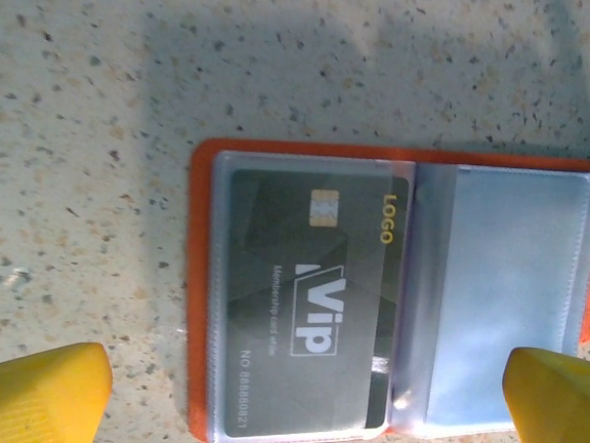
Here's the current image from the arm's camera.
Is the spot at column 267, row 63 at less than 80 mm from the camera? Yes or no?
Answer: No
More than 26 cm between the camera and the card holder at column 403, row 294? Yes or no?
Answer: No
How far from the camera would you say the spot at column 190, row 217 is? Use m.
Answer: 0.12 m
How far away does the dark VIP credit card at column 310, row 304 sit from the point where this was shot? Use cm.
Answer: 12 cm
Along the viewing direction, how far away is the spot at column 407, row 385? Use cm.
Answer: 13 cm
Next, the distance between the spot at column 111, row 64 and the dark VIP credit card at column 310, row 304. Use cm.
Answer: 9 cm
